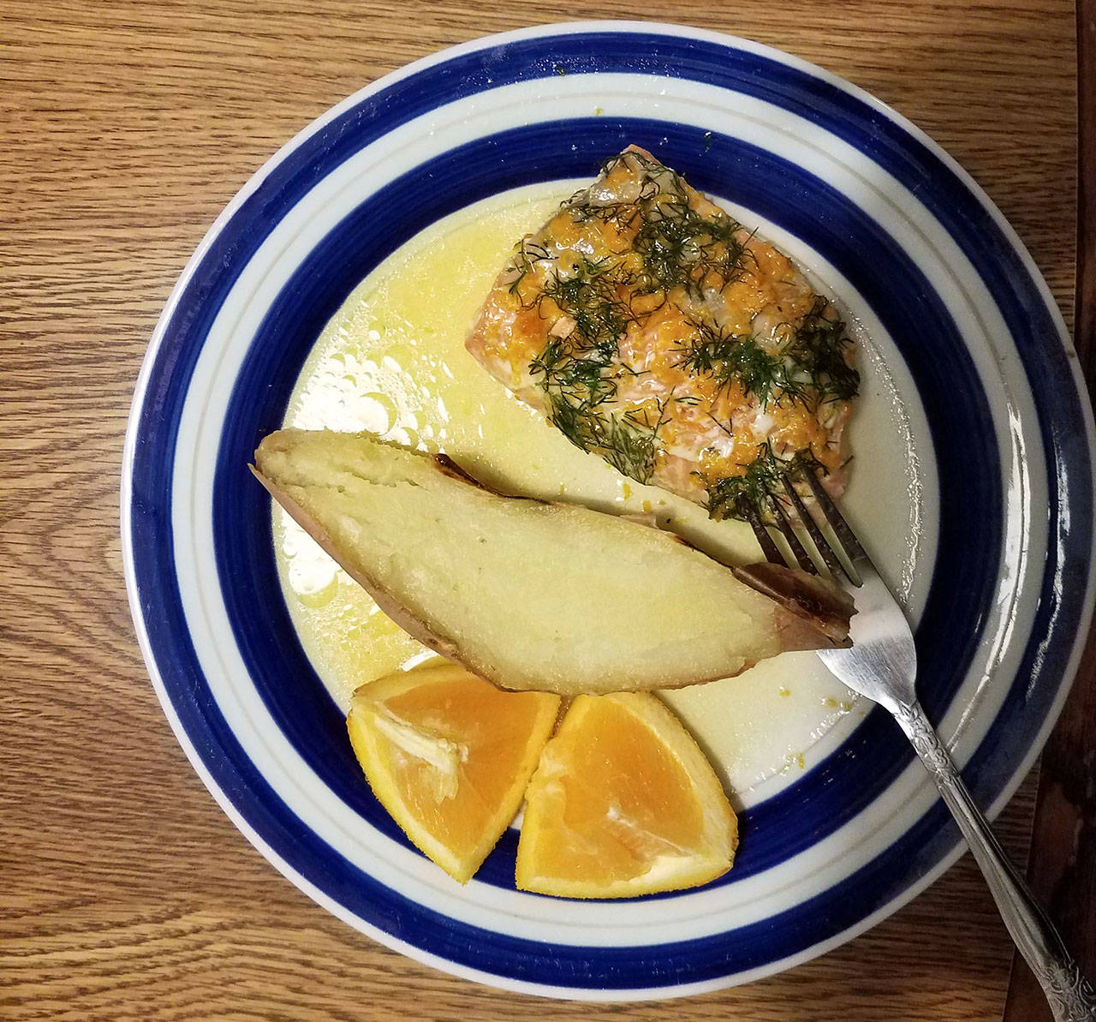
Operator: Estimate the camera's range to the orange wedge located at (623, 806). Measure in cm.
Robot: 30.1
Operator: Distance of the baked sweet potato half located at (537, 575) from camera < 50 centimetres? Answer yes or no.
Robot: yes
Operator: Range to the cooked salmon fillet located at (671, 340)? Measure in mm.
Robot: 293
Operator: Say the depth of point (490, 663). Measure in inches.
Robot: 11.8
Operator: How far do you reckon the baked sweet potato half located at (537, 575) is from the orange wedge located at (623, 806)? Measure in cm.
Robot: 6.7
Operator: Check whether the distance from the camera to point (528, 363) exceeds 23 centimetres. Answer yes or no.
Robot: yes
